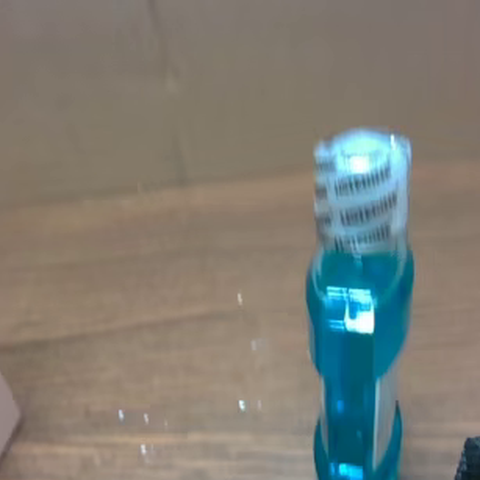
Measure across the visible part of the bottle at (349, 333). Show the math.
Physical span: about 3.6 cm
Edge pixels: (310, 333), (407, 333)
Span in the image = 407 - 310 = 97 px
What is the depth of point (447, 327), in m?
0.342
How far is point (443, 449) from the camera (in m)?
0.266
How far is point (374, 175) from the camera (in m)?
0.158
